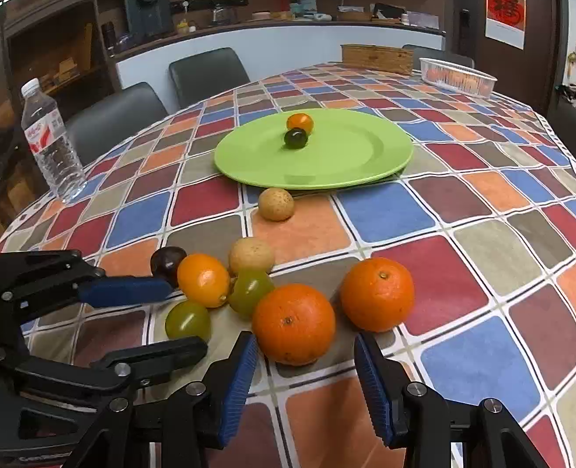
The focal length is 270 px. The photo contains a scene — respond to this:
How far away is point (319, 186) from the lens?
0.694 ft

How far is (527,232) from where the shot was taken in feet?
0.584

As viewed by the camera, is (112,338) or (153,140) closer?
(112,338)

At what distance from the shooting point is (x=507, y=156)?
11.45 inches

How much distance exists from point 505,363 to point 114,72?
1.278 meters

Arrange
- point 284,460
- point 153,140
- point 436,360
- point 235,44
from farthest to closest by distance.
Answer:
point 235,44 → point 153,140 → point 436,360 → point 284,460

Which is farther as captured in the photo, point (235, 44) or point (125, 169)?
point (235, 44)

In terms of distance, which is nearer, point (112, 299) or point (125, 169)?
point (112, 299)

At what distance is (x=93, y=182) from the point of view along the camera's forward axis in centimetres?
36.5

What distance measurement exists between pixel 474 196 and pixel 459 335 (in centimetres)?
16.3

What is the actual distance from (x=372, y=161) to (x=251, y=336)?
0.699 ft

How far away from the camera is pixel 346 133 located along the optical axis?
324 millimetres

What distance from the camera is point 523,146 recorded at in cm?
32.9

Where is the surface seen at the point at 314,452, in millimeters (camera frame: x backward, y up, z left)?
(-94, -100, -10)

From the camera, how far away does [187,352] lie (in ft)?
0.389

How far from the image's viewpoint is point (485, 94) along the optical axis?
0.568 metres

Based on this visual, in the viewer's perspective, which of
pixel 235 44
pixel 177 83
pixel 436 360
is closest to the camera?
pixel 436 360

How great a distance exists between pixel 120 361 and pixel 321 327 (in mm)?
92

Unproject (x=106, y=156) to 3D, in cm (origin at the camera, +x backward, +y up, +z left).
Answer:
(-45.7, 17.2, 38.0)

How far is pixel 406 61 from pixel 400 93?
38.4cm

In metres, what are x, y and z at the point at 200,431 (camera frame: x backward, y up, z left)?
(-0.059, -0.055, 0.026)

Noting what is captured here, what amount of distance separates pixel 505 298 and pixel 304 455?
0.162 metres

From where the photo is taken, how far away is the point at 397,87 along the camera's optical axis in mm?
577
